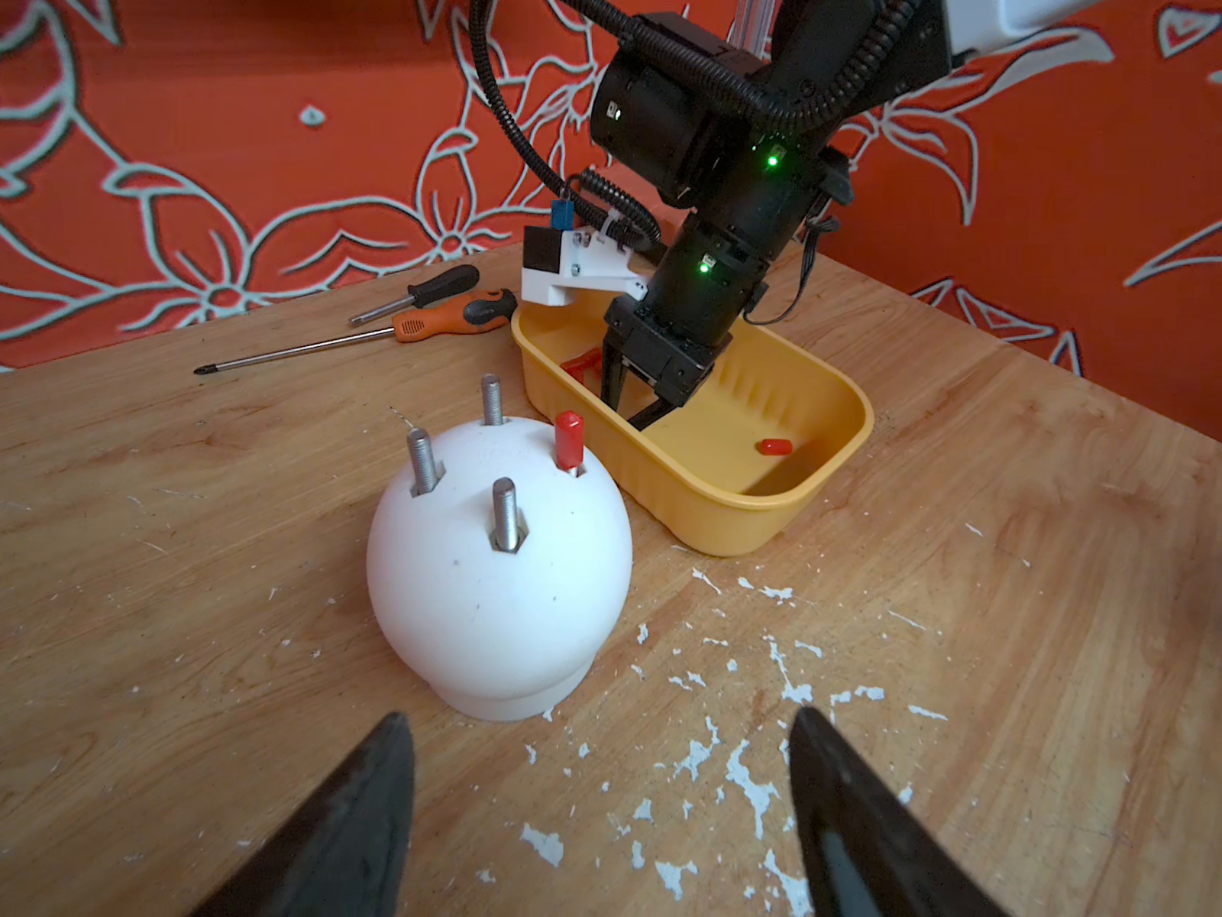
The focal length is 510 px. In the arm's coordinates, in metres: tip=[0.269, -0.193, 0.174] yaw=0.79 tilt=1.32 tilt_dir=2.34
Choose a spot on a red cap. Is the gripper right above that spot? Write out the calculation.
Red cap: at (567, 425)
Where the gripper would land: (571, 912)
Error right in the picture ≈ -0.009 m
Error up in the picture ≈ 0.115 m
Picture right, in the arm's axes = (cos(yaw), sin(yaw)) = (cos(0.79), sin(0.79)) = (0.704, 0.710)
Picture up, in the arm's axes = (-sin(yaw), cos(yaw)) = (-0.710, 0.704)
Move = error right × picture right + error up × picture up = -0.009 × (0.704, 0.710) + 0.115 × (-0.710, 0.704) = (-0.088, 0.075) m
New position = tip + move = (0.269, -0.193) + (-0.088, 0.075) = (0.181, -0.118) m
Distance to move = √((-0.088)² + 0.075²) = 0.116 m
Lined up (within 0.02 m)? 0.116 ≥ 0.02, so no
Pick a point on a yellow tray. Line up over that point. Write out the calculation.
Yellow tray: at (765, 371)
Where the gripper would land: (571, 912)
Error right in the picture ≈ 0.141 m
Error up in the picture ≈ 0.300 m
Picture right, in the arm's axes = (cos(yaw), sin(yaw)) = (cos(0.79), sin(0.79)) = (0.704, 0.710)
Picture up, in the arm's axes = (-sin(yaw), cos(yaw)) = (-0.710, 0.704)
Move = error right × picture right + error up × picture up = 0.141 × (0.704, 0.710) + 0.300 × (-0.710, 0.704) = (-0.114, 0.311) m
New position = tip + move = (0.269, -0.193) + (-0.114, 0.311) = (0.155, 0.118) m
Distance to move = √((-0.114)² + 0.311²) = 0.331 m
Lined up before moving (within 0.02 m)? 0.331 ≥ 0.02, so no
